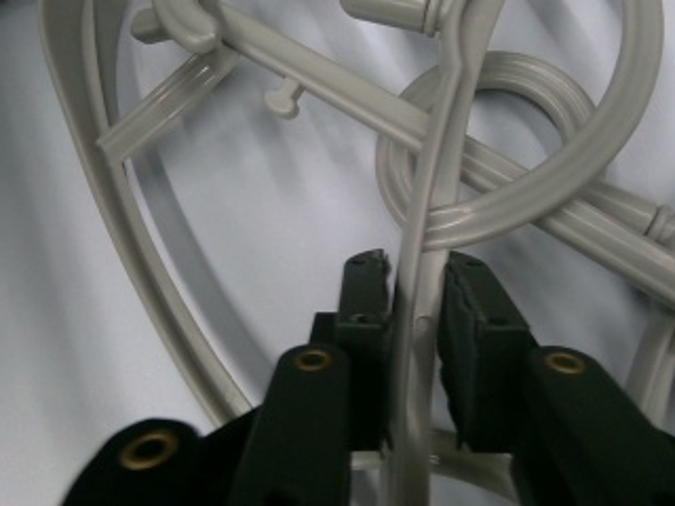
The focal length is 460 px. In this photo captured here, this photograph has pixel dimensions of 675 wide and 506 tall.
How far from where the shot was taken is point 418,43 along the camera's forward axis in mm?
154

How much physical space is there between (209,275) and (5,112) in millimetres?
102

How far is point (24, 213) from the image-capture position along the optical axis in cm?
16.0

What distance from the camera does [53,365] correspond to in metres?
0.144

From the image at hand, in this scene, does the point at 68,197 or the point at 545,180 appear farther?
the point at 68,197

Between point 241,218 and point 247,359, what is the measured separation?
4.4 cm

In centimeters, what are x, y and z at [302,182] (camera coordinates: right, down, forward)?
(-1.1, -2.3, 14.7)

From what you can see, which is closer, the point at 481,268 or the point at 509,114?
the point at 481,268

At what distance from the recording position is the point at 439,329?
0.286 ft

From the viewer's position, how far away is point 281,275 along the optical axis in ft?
0.461

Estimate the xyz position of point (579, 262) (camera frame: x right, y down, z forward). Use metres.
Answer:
(0.070, 0.003, 0.128)

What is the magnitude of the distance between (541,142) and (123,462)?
0.135 metres

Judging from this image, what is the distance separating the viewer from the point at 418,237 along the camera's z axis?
0.276 feet

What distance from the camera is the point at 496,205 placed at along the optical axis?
8.3 cm

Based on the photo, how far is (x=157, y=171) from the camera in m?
0.156

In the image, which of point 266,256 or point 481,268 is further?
point 266,256

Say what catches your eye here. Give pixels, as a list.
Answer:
- hanger [406, 357]
